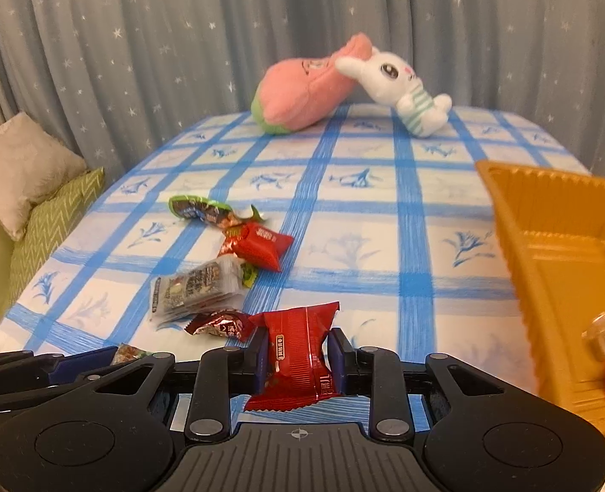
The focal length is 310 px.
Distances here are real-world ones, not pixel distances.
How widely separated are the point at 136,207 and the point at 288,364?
1.257ft

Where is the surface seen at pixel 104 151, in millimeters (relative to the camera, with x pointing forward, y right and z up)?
(941, -702, 342)

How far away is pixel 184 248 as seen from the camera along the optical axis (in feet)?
1.049

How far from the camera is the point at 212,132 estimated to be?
0.627 meters

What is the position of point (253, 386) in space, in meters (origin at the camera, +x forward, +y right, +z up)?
(0.088, -0.015, -0.042)

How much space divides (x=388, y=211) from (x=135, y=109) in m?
0.833

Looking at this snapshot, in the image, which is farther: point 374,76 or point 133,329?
point 374,76

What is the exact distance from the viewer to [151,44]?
2.207 feet

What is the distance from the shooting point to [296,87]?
1.519 ft

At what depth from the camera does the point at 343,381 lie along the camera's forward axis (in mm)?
93

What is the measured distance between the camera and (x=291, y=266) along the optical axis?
27.7 cm

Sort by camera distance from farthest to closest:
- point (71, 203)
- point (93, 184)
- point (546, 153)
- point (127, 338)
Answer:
point (93, 184)
point (71, 203)
point (546, 153)
point (127, 338)

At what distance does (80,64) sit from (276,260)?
3.451 ft

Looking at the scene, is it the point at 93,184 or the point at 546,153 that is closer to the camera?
the point at 546,153

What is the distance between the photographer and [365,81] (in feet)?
1.401

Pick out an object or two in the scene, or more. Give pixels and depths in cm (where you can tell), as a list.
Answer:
- red snack packet (300, 348): 12.8 cm
- green cushion (57, 228): 67.7 cm
- orange tray (513, 237): 17.6 cm
- beige pillow (15, 169)

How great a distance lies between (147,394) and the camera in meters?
0.064

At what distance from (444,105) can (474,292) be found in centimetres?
36.3
